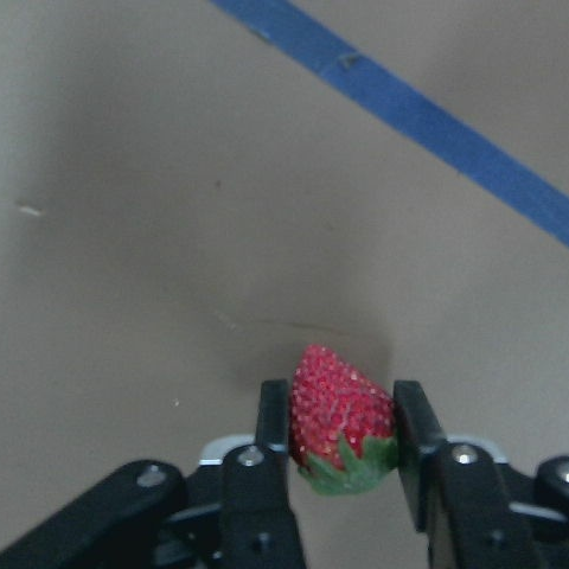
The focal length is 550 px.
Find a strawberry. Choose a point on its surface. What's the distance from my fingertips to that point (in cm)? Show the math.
Where the fingertips would meet: pixel (342, 417), depth ≈ 15.9 cm
Strawberry: pixel (339, 419), depth ≈ 13.9 cm
Forward = object depth − fingertip depth = 13.9 − 15.9 = -2.0 cm
Right of the fingertips ≈ -0.2 cm
Down from the fingertips ≈ -0.4 cm
Distance = √(forward² + right² + down²) = √((-2.0)² + (-0.2)² + (-0.4)²) = 2.0 cm
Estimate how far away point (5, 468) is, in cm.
17.4
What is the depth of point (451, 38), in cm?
12.9
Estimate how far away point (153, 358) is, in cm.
15.9
